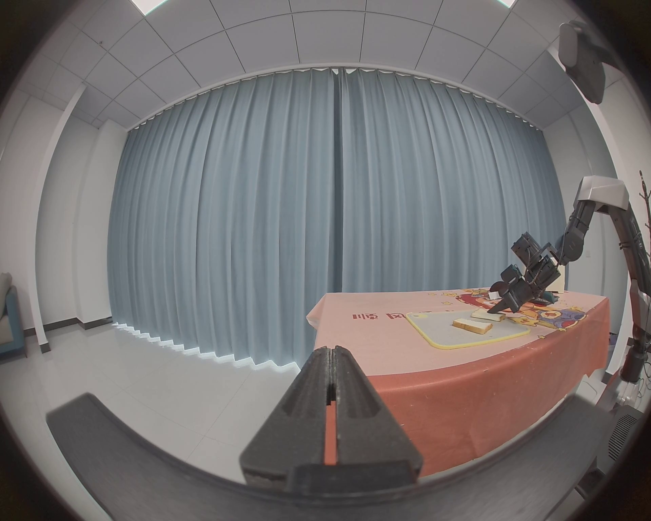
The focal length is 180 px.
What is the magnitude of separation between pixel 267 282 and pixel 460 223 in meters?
1.64

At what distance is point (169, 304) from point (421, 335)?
78.10 inches

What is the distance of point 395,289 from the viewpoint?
1249 millimetres

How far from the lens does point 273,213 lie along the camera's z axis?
1291 mm

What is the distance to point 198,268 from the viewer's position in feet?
4.34

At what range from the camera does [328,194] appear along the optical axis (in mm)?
1245

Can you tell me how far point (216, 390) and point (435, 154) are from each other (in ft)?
8.12

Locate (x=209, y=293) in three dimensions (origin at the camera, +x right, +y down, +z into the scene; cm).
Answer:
(-96.3, 28.2, 130.7)

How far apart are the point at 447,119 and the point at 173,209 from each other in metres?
2.77

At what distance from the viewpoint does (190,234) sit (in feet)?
4.32

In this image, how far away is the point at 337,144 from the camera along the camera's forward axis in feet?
4.16

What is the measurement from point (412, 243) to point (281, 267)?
1002 millimetres

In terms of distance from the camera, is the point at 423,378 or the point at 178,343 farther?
the point at 178,343

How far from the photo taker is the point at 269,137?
1.29 meters

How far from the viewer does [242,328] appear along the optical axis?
1333 millimetres

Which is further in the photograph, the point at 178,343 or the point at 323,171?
the point at 178,343

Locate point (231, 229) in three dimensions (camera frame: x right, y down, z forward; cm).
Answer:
(-74.3, -23.7, 129.7)

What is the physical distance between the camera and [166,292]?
132.0cm

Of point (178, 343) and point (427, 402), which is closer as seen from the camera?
point (427, 402)

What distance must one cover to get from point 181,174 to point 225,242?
2.954 ft

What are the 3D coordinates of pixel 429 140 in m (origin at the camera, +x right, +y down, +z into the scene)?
(0.922, -1.049, 1.241)
